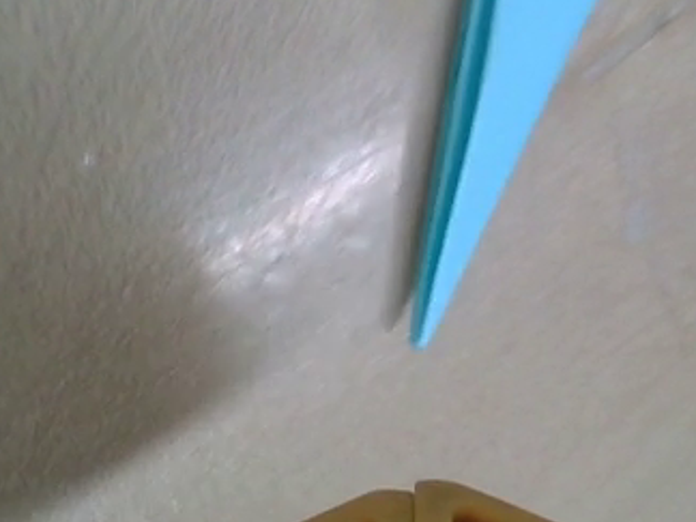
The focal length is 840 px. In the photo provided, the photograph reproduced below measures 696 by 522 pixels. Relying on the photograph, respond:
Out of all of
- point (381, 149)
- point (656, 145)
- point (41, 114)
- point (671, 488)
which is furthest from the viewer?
point (671, 488)

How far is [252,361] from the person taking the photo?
0.110 m

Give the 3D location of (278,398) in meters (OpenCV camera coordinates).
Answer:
(-0.009, 0.018, 0.114)

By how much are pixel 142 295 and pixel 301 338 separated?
0.93 inches

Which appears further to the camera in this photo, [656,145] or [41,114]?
[656,145]

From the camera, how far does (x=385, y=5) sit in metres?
0.103

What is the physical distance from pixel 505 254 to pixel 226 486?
5.3cm

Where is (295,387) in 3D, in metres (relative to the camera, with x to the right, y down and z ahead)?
(-0.007, 0.017, 0.115)

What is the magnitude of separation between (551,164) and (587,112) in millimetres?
10

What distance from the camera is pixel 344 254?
0.369 ft

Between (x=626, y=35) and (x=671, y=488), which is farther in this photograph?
(x=671, y=488)

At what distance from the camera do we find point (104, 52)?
0.287 feet

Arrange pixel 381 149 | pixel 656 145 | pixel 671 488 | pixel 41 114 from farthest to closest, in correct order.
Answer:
pixel 671 488
pixel 656 145
pixel 381 149
pixel 41 114

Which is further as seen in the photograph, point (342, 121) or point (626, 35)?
point (626, 35)

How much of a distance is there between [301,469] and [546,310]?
0.048m

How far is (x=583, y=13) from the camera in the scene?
0.121m

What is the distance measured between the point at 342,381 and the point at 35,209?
0.162ft

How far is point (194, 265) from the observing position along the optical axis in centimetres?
10.1

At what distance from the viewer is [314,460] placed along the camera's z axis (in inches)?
4.79

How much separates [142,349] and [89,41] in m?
0.036

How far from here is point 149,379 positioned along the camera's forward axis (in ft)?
0.338

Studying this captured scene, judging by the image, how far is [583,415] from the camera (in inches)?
6.05

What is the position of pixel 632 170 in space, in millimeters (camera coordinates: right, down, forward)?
(48, -15, 139)
